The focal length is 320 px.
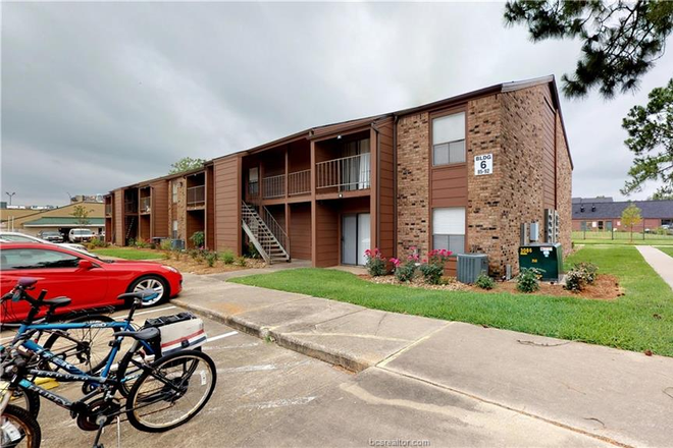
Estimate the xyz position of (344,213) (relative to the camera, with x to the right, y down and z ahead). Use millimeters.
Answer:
(316, -442, 13297)

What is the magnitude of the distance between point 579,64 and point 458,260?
205 inches

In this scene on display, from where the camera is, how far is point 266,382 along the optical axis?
350 centimetres

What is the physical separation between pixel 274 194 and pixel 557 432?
14.7 m

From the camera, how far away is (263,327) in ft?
16.6

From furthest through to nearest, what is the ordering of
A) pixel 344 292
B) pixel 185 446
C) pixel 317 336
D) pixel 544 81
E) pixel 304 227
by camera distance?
1. pixel 304 227
2. pixel 544 81
3. pixel 344 292
4. pixel 317 336
5. pixel 185 446

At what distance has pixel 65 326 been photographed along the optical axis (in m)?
2.57

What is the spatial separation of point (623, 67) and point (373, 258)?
7.24 metres

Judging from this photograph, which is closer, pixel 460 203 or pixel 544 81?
pixel 460 203

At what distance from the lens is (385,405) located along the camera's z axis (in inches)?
116

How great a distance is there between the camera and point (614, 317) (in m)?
5.09

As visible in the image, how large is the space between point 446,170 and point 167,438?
376 inches

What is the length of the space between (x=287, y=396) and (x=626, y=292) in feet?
25.9

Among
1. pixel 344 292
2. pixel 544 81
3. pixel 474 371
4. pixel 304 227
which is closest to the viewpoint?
pixel 474 371

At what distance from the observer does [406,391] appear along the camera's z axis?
3148 mm

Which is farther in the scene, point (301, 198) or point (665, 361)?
point (301, 198)

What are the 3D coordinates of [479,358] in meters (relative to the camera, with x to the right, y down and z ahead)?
(1.69, 1.59, 3.79)

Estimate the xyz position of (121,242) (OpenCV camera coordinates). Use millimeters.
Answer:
(-18744, 1647, 28109)

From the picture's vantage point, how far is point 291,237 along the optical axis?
15.9 meters

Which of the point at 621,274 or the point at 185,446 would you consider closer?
the point at 185,446

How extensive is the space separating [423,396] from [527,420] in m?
0.85

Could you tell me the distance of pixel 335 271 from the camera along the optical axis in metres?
11.2

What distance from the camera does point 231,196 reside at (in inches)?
621
